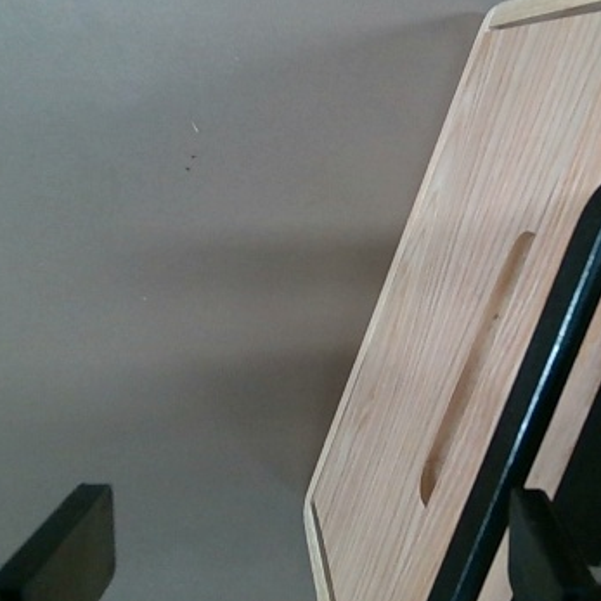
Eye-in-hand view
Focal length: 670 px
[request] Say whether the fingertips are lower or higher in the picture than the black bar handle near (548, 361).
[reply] lower
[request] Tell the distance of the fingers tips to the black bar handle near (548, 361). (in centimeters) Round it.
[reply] 6 centimetres
